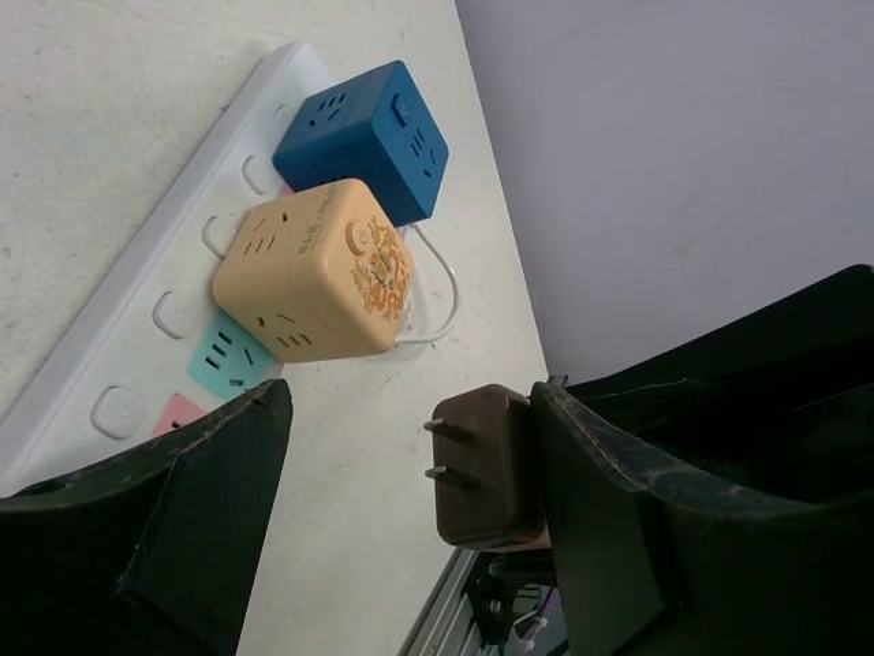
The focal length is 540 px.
On a mirror-reversed display of this view, which side of the blue cube near column 369, row 129 would the white power strip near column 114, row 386 show up on, left or right?
right
With equal real widths, which would appear wider in the image: the blue cube near column 369, row 129 or the plug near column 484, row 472?
the plug
For a time-of-flight sensor at the lens, would the plug or the blue cube near column 369, row 129 return its echo later? Answer the plug or the blue cube near column 369, row 129.
the blue cube
Suppose the robot spins its wrist half a turn around the camera's viewing axis. Would the plug then appear left or right of the smooth beige cube near column 314, row 276?
left
From the camera's view, to catch the smooth beige cube near column 314, row 276 before it topples sideways into the plug, put the support on its left or right side?
right
If the arm must stay on the far side of the white power strip from the blue cube near column 369, row 129, which side of the white power strip should it be on, left or right?
left
